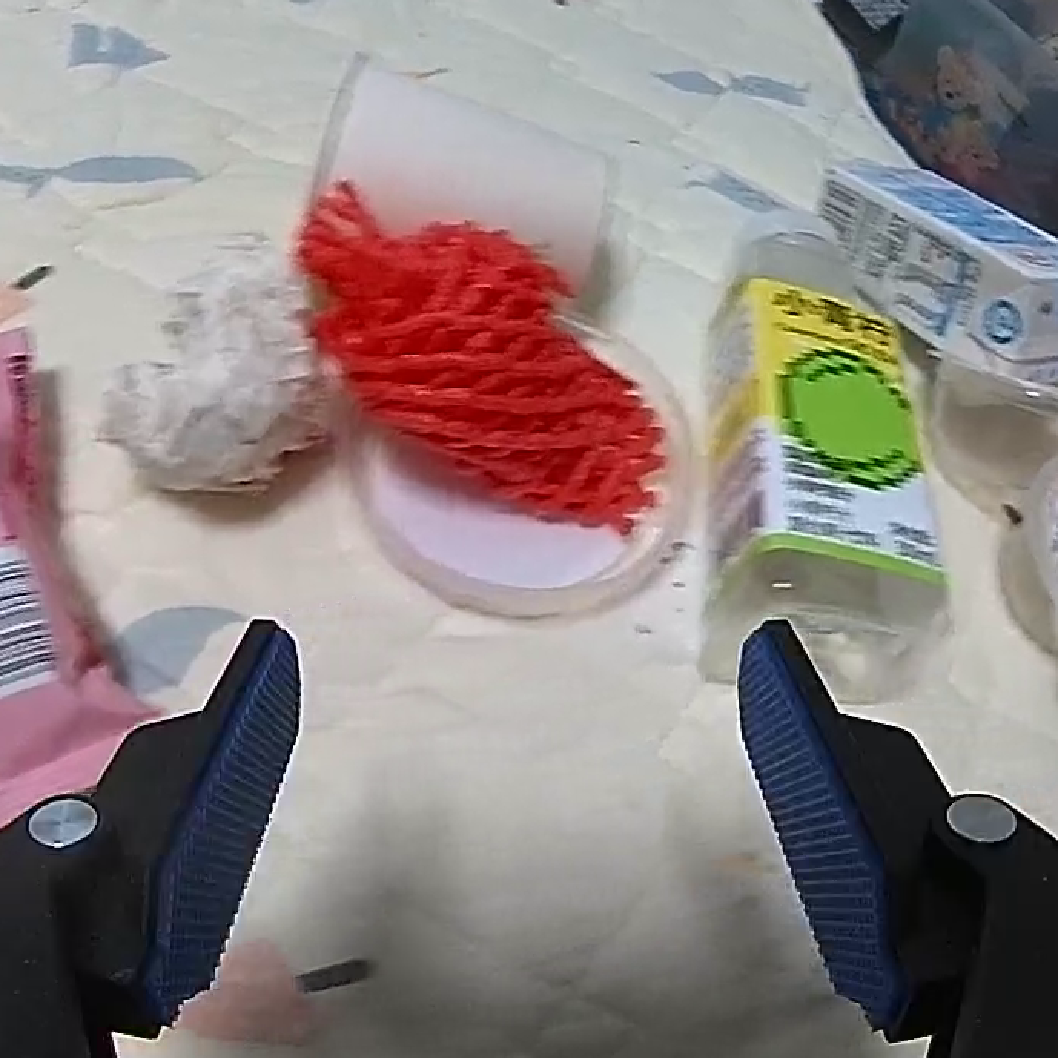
[request] Would it be wrong to say the crumpled tissue is in the left half of the picture?
a. no b. yes
[reply] a
[request] Sweeping a sheet leftward across the whole view, which ends up covered first: the crumpled tissue or the yellow-green bottle @ <822, 447>?
a. the yellow-green bottle b. the crumpled tissue
[reply] a
[request] For someone behind the camera facing the same way, is the yellow-green bottle @ <822, 447> on their right-hand side?
a. yes b. no
[reply] a
